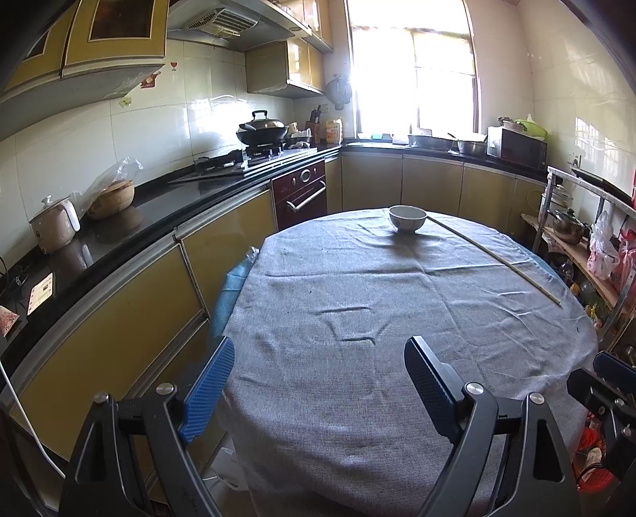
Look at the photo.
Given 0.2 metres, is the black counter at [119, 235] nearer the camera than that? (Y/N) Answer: N.
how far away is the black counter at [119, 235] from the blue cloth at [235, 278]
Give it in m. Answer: About 0.282 metres.
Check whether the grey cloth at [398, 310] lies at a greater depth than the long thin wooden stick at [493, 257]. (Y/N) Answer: N.
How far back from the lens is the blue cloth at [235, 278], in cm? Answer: About 50.7 centimetres.
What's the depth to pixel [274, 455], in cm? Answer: About 21.8 centimetres.
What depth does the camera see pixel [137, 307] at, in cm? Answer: About 38.7 centimetres.
